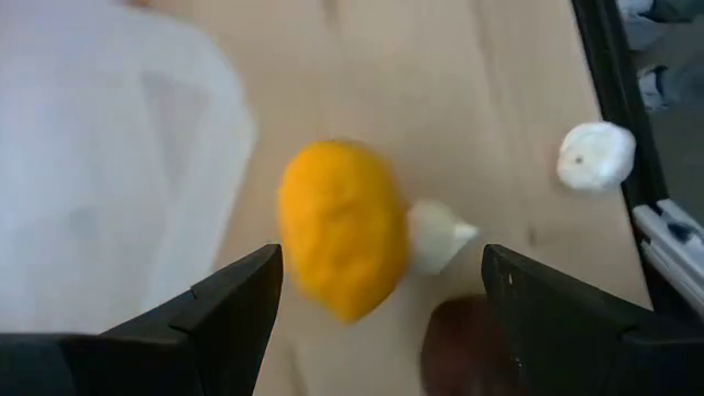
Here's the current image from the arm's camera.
Give me the position of the garlic clove, taking the gripper's closed fingertip point as the reference, in inches along the camera axes (x forward, y left, z up).
(2.9, -1.4, 0.1)
camera frame (x forward, y left, z up): where is the garlic bulb relative to the fingertip point, in inches?
(1.9, -3.9, 1.5)
